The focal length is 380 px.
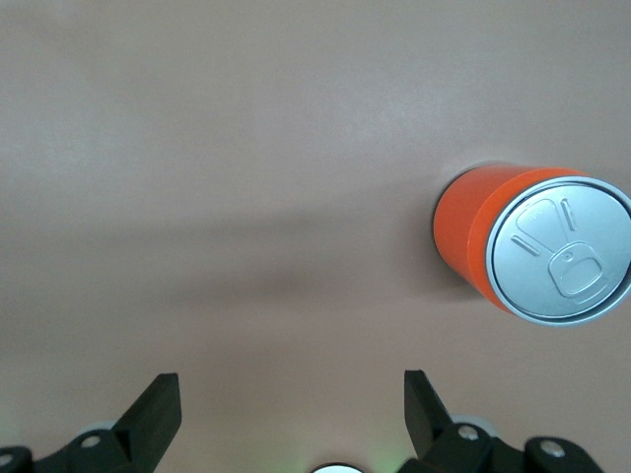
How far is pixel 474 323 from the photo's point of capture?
64.1cm

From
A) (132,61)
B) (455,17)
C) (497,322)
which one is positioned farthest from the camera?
(497,322)

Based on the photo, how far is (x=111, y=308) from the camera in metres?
0.67

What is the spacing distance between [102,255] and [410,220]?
20.73 inches

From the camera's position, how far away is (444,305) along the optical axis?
25.13 inches

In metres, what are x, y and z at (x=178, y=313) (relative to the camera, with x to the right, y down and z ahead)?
(-0.244, 0.133, 0.669)

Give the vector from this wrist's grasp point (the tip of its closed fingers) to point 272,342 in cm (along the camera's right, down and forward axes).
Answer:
(-6.9, 12.4, 50.6)

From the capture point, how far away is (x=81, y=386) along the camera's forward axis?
709mm

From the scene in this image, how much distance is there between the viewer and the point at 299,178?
2.001 ft

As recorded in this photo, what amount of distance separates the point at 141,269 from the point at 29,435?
42.5cm

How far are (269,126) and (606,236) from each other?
0.46 metres

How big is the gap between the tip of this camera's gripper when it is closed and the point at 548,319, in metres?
0.38

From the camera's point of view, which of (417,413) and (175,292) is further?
(175,292)

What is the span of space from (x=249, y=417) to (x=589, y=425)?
0.60m

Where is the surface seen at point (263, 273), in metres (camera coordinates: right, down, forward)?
(-0.091, 0.060, 0.645)

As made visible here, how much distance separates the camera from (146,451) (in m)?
0.12

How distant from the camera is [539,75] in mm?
560

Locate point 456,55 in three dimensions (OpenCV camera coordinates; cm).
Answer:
(20.6, -27.0, 56.0)

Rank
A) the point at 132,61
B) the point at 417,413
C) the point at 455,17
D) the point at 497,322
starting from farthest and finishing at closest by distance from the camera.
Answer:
the point at 497,322 → the point at 132,61 → the point at 455,17 → the point at 417,413

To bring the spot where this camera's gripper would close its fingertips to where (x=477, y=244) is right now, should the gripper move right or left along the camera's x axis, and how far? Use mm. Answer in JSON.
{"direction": "right", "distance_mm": 192}

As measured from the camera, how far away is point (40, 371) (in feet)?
2.32

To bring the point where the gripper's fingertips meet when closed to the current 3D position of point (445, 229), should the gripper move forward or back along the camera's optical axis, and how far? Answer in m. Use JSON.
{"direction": "forward", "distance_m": 0.377}

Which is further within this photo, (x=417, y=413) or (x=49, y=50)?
(x=49, y=50)

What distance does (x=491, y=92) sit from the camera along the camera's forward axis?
1.862ft

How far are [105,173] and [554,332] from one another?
793 mm

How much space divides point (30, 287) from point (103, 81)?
0.39 m

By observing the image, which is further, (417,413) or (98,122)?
(98,122)
